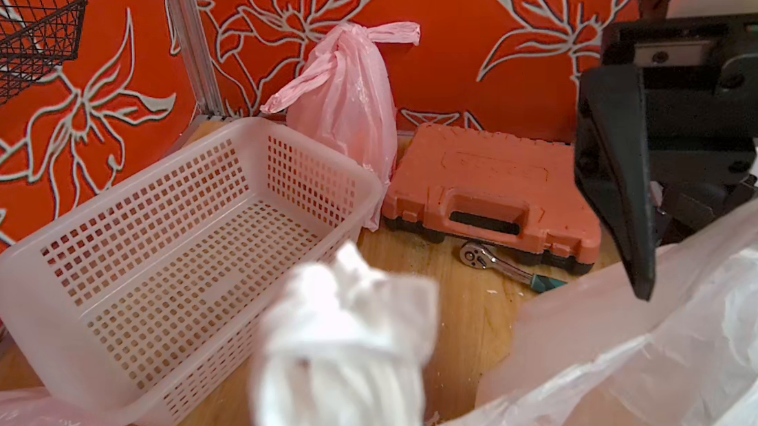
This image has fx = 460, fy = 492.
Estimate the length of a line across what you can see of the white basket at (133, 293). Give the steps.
Physical size ≈ 36.7 cm
Edges: (43, 382), (304, 136)
Apparent size = √((304 - 43)² + (382 - 136)²) = 359 px
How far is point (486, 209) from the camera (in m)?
0.592
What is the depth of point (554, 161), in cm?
63.7
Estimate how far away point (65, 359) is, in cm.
41.9
